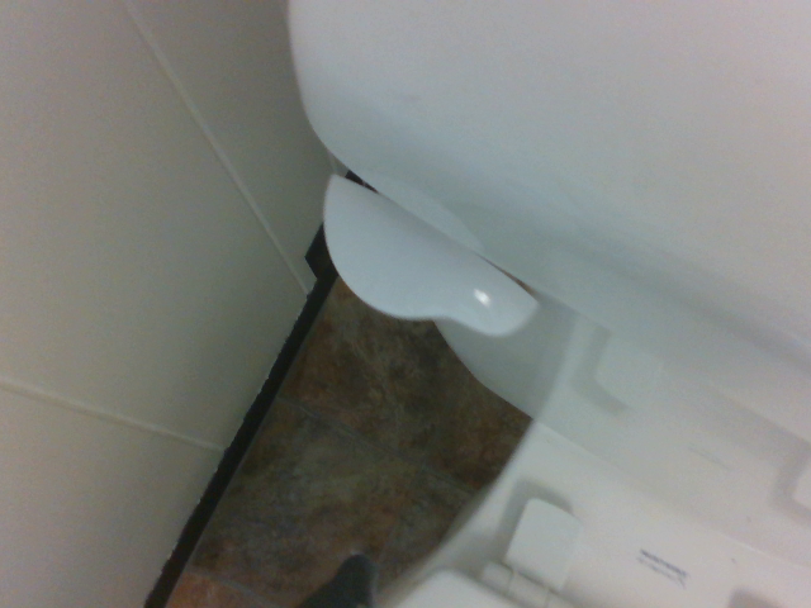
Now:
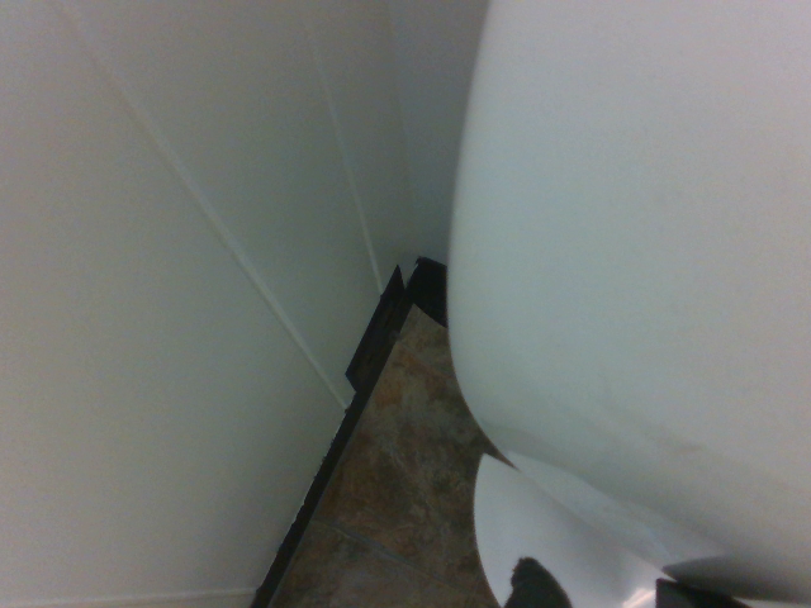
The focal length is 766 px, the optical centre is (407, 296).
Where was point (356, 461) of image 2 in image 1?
[320, 349]
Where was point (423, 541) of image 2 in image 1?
[379, 419]
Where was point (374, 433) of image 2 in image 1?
[337, 324]
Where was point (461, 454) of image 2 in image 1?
[416, 344]
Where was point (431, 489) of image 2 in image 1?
[388, 374]
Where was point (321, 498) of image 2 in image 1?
[286, 379]
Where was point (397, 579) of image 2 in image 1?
[354, 452]
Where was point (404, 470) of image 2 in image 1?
[364, 357]
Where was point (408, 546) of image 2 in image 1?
[365, 423]
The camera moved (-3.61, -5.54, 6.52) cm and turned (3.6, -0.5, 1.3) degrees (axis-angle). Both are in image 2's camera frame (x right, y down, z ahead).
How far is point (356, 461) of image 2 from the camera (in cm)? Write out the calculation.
Same point in image 1: (320, 349)
Lens distortion: small
With the camera's turn undone = (320, 349) rotated by (-3.6, 0.5, -1.3) degrees = (328, 399)
Disparity in y = 399 - 461 = -62 px
Pixels from centre = 399 - 296 = 103 px
Depth = (focal length × move down - pixels from centre × move ahead) / disparity = (766 × (-5.54) - 103 × 6.52) / (-62) = (-4243.64 - 671.56) / (-62) = -4915.2 / (-62) = 79.3 cm
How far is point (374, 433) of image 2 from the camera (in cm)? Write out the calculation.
Same point in image 1: (337, 324)
Lens distortion: small
With the camera's turn undone = (337, 324) rotated by (-3.6, 0.5, -1.3) degrees = (345, 374)
Disparity in y = 374 - 433 = -59 px
Pixels from centre = 374 - 296 = 78 px
Depth = (focal length × move down - pixels from centre × move ahead) / disparity = (766 × (-5.54) - 78 × 6.52) / (-59) = (-4243.64 - 508.56) / (-59) = -4752.2 / (-59) = 80.5 cm
